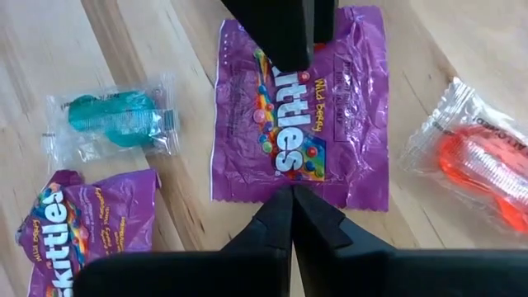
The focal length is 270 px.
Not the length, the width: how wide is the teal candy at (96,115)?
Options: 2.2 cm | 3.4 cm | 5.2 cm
2.2 cm
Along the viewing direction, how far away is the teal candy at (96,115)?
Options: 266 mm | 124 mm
124 mm
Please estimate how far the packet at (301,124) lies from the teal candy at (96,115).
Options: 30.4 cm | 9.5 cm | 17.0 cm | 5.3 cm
9.5 cm
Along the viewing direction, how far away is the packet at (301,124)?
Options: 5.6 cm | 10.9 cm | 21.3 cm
10.9 cm
